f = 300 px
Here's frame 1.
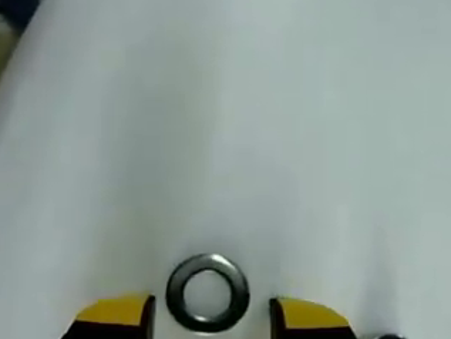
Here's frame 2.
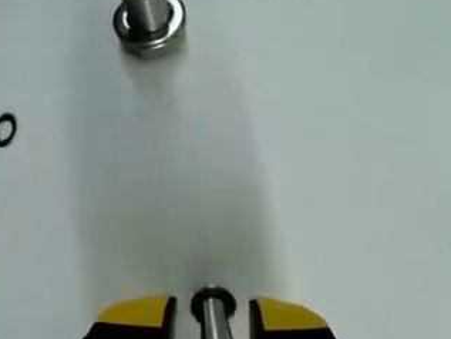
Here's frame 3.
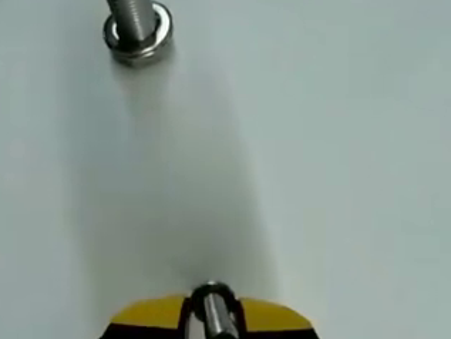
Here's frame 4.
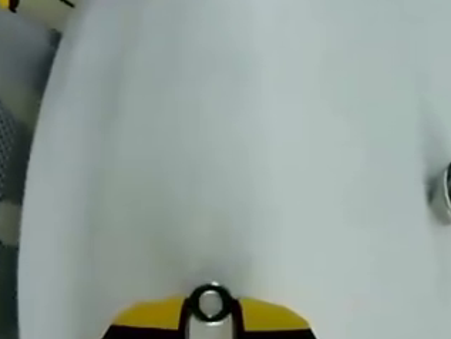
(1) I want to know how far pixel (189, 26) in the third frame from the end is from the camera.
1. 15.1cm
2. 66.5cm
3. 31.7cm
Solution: 1. 15.1cm
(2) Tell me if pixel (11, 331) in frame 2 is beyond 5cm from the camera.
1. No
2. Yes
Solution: 2. Yes
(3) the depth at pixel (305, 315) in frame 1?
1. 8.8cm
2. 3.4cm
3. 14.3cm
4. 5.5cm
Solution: 1. 8.8cm
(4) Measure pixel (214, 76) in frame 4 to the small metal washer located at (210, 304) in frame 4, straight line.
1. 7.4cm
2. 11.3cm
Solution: 2. 11.3cm
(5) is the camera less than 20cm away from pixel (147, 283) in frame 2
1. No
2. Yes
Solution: 2. Yes
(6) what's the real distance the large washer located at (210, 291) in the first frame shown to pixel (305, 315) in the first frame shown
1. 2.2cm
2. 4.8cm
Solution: 2. 4.8cm
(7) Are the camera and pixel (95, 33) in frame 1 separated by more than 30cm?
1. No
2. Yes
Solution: 1. No
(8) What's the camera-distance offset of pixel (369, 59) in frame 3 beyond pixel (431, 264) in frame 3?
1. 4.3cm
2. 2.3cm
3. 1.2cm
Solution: 2. 2.3cm
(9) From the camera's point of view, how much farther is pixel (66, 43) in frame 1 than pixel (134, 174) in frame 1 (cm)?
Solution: 2.2cm
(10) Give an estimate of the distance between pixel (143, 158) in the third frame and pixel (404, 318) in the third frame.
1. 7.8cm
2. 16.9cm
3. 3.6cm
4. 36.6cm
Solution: 2. 16.9cm
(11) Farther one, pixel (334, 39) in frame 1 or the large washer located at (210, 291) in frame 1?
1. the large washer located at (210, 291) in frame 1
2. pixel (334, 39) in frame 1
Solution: 2. pixel (334, 39) in frame 1
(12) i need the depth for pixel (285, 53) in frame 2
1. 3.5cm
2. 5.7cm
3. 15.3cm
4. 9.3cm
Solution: 3. 15.3cm
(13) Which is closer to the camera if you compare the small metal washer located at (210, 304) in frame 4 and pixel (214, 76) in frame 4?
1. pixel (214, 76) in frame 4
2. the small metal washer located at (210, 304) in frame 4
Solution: 2. the small metal washer located at (210, 304) in frame 4
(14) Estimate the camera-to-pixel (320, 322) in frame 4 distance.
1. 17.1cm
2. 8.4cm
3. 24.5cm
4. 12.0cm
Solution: 4. 12.0cm
